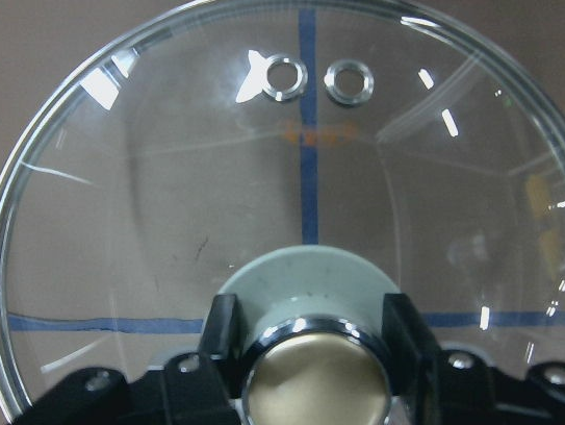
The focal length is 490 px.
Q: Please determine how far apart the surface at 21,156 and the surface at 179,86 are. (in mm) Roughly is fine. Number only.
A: 113
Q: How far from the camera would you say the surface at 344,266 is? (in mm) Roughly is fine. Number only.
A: 152
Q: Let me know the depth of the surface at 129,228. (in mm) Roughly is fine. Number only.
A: 310
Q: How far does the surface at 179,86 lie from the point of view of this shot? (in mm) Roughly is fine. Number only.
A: 272
